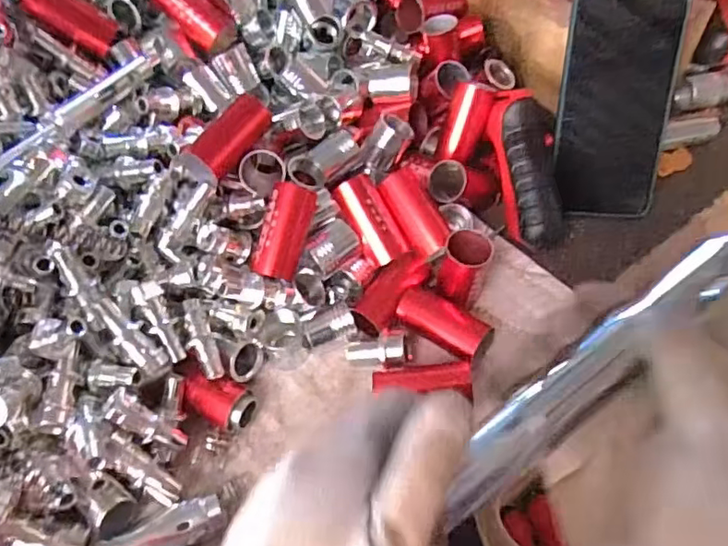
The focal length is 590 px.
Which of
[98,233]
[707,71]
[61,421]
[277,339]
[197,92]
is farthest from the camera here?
[707,71]

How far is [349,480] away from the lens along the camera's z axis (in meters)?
0.21

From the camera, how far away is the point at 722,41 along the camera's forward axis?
0.47 meters

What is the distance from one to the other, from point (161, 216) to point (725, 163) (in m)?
0.44

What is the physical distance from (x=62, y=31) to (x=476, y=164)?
1.017 feet

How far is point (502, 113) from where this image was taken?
1.417ft

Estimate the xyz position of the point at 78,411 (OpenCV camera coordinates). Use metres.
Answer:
(-0.160, 0.078, 0.330)

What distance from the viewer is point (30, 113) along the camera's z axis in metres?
0.39

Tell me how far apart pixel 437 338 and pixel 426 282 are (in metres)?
0.04

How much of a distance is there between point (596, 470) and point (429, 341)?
0.16m

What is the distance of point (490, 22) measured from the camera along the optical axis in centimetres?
49.6

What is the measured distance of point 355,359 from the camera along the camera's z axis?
389mm

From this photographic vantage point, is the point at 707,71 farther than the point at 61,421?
Yes

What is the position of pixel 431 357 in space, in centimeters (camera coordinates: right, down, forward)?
(4.5, 5.7, 39.8)

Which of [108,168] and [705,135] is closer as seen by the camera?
[108,168]

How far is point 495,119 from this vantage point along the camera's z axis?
438 millimetres

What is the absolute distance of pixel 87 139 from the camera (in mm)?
385

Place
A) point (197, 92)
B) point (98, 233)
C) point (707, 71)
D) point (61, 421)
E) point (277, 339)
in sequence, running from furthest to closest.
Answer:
1. point (707, 71)
2. point (197, 92)
3. point (277, 339)
4. point (98, 233)
5. point (61, 421)

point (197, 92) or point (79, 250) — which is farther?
point (197, 92)

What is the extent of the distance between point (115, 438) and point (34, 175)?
0.526ft

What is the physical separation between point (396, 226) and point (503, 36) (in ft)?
0.71

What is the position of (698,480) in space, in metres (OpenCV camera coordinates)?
(0.120, 0.074, 0.211)

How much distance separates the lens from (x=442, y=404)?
20.6 centimetres
